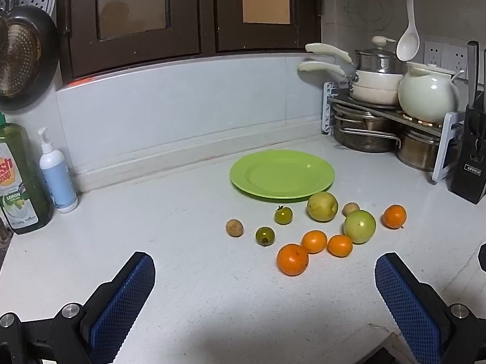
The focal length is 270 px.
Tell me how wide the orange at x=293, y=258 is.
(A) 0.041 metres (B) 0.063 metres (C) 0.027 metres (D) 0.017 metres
A
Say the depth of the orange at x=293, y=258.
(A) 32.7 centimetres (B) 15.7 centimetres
A
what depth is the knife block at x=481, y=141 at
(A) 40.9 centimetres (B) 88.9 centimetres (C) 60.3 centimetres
A
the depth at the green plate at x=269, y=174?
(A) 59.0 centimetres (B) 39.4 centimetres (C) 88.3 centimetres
A
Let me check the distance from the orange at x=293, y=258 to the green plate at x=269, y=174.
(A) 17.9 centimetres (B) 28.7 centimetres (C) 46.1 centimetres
B
